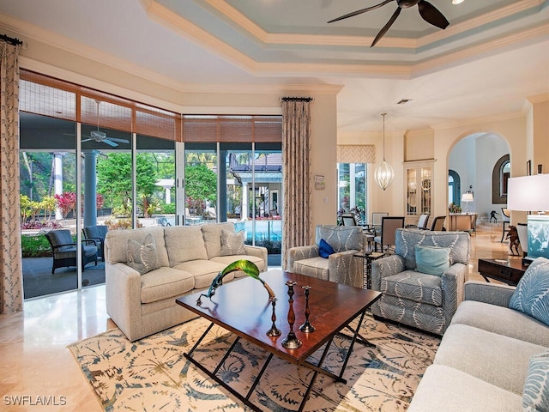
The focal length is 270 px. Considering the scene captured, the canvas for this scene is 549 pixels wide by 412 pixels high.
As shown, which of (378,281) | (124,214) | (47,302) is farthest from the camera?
(124,214)

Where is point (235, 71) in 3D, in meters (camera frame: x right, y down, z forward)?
(-0.63, -2.16, 4.39)

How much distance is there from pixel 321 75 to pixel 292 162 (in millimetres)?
1498

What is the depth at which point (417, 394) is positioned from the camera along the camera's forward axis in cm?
117

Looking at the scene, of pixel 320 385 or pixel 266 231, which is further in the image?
pixel 266 231

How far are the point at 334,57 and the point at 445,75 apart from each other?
6.33 feet

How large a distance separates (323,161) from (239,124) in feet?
5.64

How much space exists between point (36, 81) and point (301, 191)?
4033 millimetres

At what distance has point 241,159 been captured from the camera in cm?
534

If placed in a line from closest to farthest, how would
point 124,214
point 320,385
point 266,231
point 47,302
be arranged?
point 320,385, point 47,302, point 124,214, point 266,231

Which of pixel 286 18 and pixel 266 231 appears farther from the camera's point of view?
pixel 266 231

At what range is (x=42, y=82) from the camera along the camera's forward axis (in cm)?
349

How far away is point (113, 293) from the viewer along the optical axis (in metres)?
2.73

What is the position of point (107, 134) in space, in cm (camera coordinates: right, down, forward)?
(-258, -111, 422)

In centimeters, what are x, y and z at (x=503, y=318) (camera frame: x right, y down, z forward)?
(149, 74, 178)

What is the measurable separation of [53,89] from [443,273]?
513 centimetres

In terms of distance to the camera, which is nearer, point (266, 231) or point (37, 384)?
point (37, 384)

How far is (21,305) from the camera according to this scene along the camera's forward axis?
10.5ft

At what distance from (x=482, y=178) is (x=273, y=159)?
11522mm

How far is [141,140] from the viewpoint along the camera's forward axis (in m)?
4.59

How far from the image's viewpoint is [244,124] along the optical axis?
5129 millimetres

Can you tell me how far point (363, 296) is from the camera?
2.22 metres

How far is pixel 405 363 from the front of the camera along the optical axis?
2.12 metres
